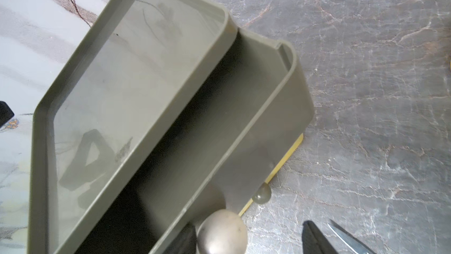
Relative to the drawer knob, the top drawer at (292, 115) is on the right in the image.
the on-screen vertical direction for getting the drawer knob to the top drawer at (292, 115) is up
